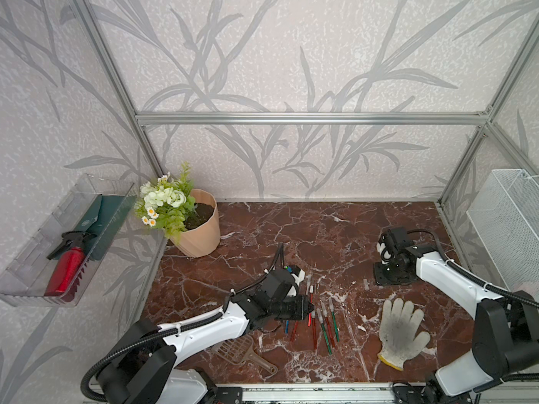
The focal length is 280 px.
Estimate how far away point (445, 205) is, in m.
1.259
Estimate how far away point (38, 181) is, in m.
0.628
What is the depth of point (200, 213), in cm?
102.6
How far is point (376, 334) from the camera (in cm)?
86.9
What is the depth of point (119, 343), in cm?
45.0
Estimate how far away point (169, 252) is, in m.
1.068
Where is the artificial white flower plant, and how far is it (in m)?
(166, 203), 0.804 m
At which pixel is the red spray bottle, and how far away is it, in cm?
(69, 254), 61.9 cm
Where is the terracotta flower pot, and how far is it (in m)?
(201, 237), 0.918 m
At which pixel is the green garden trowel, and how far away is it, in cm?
(101, 221), 72.9 cm
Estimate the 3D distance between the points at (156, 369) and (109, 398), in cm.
9.3
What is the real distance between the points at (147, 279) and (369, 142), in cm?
96.9
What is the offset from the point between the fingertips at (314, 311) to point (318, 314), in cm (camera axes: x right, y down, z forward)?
1.9, 3.5, 7.9
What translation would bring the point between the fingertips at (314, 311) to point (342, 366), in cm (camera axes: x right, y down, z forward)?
8.0, 15.4, -1.2
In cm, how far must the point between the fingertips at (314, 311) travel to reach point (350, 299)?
17.5
